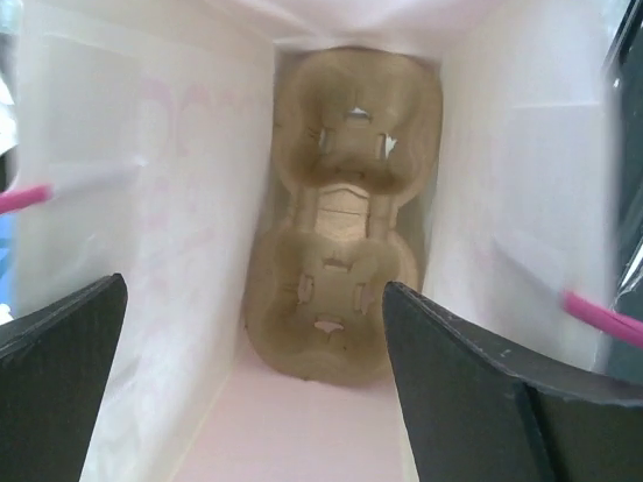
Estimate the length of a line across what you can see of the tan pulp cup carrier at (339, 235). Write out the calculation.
Physical size ≈ 21.4 cm
Edge pixels: (318, 379), (368, 50)
Size in the image = √((368 - 318)² + (379 - 50)²) = 333 px
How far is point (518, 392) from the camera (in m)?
0.067
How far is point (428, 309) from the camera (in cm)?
11.3
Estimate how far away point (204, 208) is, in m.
0.212
